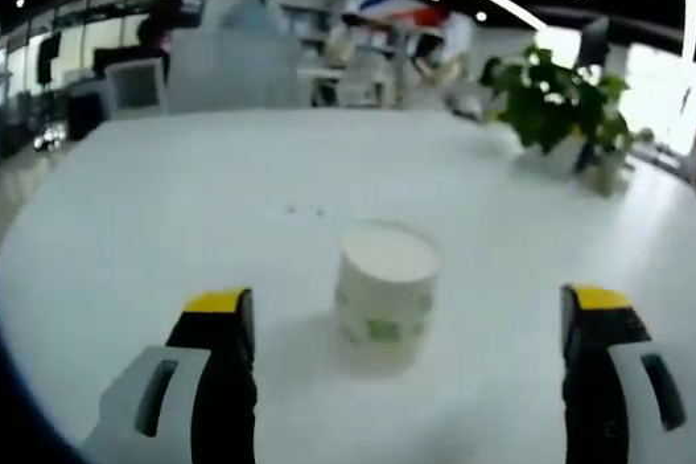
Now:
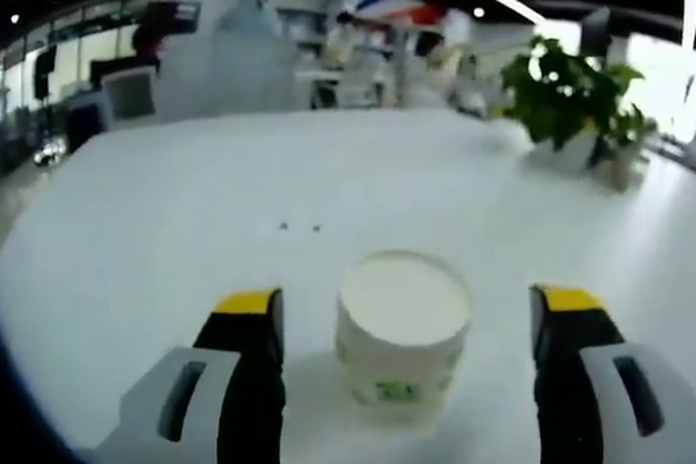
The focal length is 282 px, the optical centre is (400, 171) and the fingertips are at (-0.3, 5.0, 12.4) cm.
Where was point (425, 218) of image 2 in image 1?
[417, 211]
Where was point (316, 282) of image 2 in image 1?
[315, 261]
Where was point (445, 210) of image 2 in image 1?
[436, 205]
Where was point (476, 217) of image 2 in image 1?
[464, 212]
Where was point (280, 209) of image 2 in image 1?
[282, 199]
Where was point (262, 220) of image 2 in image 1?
[264, 209]
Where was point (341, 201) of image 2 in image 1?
[340, 193]
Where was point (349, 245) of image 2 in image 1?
[348, 230]
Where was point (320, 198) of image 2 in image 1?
[321, 190]
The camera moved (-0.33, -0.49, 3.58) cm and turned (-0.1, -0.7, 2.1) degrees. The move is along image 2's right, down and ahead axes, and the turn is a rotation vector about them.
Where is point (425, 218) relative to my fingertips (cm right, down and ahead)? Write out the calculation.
In image 1: (417, 211)
Lens distortion: small
With the camera's turn undone = (417, 211) rotated by (0.1, 0.7, -2.1) degrees = (422, 210)
Parallax in y = 210 − 218 = -8 px, too small to triangulate
Estimated depth ≈ 31.7 cm
Right of the camera = (x − centre x) × depth ÷ focal length = (425 − 400) × 31.7 ÷ 282 = 2.8 cm
Down from the camera = (y − centre y) × depth ÷ focal length = (218 − 171) × 31.7 ÷ 282 = 5.3 cm
From the fingertips = (right, down, depth) − fingertips = (2.8, 5.3, 31.7) − (-0.3, 5.0, 12.4) = (3.1, 0.3, 19.3) cm
Between the fingers? no
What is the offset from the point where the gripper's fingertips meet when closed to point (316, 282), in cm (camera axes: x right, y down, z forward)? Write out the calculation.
In image 1: (315, 261)
Lens distortion: too large to triangulate
Estimated depth ≈ 20.2 cm
Right of the camera ≈ -6.6 cm
Down from the camera ≈ 8.7 cm
From the fingertips = (right, down, depth) − fingertips = (-6.6, 8.7, 20.2) − (-0.3, 5.0, 12.4) = (-6.3, 3.7, 7.8) cm
Between the fingers? no
